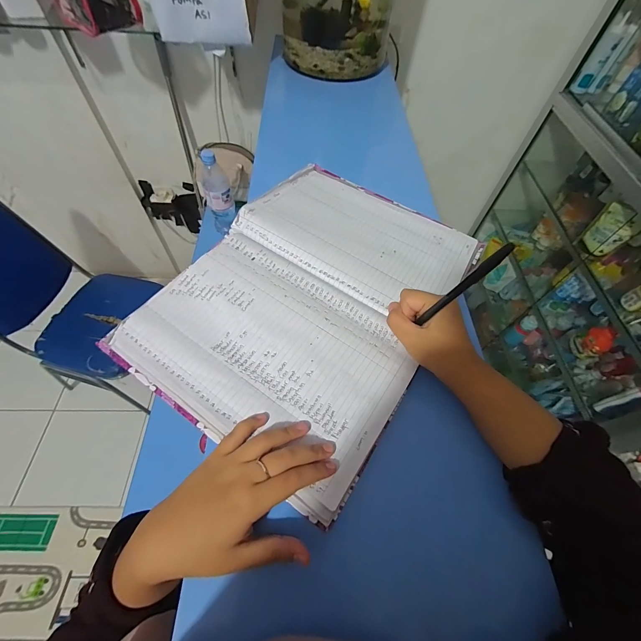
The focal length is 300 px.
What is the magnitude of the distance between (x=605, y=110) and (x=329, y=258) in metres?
1.097

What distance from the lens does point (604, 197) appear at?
101.4 centimetres

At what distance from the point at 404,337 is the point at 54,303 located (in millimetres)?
1346

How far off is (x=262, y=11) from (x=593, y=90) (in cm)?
101.9

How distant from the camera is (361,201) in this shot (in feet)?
1.575

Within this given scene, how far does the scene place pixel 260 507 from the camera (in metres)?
0.234

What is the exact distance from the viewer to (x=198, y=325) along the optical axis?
33.5 centimetres

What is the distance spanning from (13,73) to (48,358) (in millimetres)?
921

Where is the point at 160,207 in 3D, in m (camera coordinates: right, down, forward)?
(-0.704, -0.495, 1.335)

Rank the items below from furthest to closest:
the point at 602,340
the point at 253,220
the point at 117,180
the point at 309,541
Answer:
the point at 117,180 → the point at 602,340 → the point at 253,220 → the point at 309,541

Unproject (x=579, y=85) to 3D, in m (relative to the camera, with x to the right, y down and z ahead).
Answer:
(0.806, -0.732, 0.945)

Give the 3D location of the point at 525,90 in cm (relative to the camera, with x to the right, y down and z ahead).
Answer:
(66.6, -74.7, 98.7)

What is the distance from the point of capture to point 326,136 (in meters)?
0.911

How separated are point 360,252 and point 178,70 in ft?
3.246

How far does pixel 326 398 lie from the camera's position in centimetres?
30.2

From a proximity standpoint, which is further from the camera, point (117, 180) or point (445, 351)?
point (117, 180)

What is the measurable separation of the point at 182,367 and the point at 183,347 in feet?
0.074

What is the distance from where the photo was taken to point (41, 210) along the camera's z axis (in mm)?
1399

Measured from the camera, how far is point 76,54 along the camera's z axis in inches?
35.83

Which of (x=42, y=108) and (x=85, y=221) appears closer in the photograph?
(x=42, y=108)

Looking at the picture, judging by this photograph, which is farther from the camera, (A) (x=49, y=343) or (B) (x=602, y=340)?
(A) (x=49, y=343)

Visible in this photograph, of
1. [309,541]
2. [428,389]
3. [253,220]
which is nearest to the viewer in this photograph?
[309,541]

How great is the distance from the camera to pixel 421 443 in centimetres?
31.5
